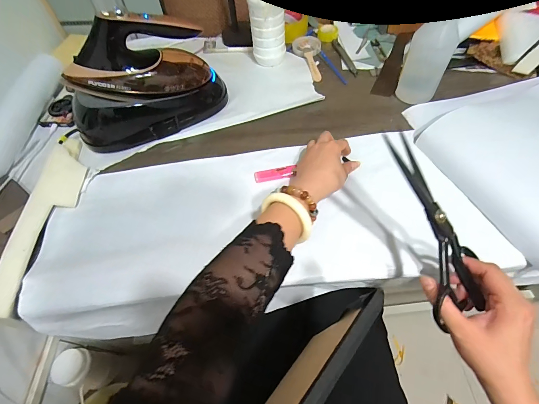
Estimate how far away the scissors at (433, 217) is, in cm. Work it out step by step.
Edges: (387, 135), (442, 330)
Real size parallel to the image plane ≈ 23.0 cm
Size in the image = √((442 − 387)² + (330 − 135)²) = 203 px
Focal length ≈ 290 px
Depth = focal length × real size / size in the image = 290 × 23.0 / 203 = 32.9 cm
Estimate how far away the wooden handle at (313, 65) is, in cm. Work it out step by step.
Edges: (307, 51), (318, 82)
Real size parallel to the image plane ≈ 7.6 cm
Size in the image = √((318 − 307)² + (82 − 51)²) = 33 px
Depth = focal length × real size / size in the image = 290 × 7.6 / 33 = 66.8 cm
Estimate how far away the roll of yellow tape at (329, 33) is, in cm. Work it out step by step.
Edges: (317, 33), (338, 33)
Real size parallel to the image plane ≈ 5.5 cm
Size in the image = 338 − 317 = 21 px
Depth = focal length × real size / size in the image = 290 × 5.5 / 21 = 76.0 cm
